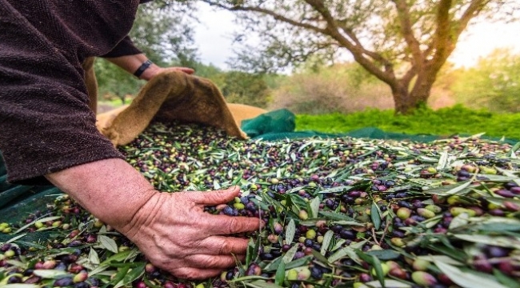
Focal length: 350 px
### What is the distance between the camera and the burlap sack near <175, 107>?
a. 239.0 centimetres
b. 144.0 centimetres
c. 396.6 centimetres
b.

